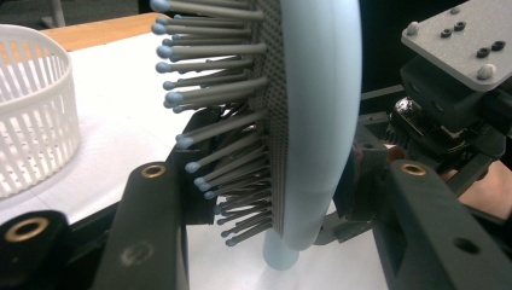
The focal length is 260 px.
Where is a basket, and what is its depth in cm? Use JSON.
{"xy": [40, 134], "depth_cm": 19.9}
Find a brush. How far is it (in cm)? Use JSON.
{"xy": [278, 46], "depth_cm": 6.2}
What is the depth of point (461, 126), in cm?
14.4
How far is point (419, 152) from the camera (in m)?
0.162
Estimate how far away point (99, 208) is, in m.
0.229
